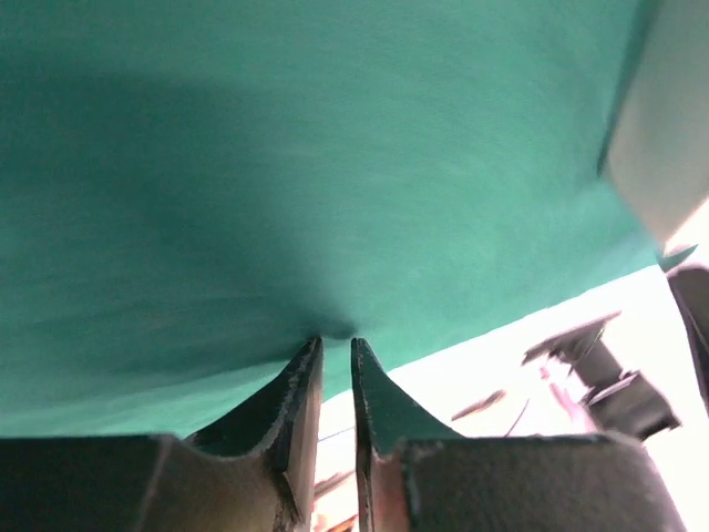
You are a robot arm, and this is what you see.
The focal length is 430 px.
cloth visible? Yes
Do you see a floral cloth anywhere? No
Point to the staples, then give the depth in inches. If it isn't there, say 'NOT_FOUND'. NOT_FOUND
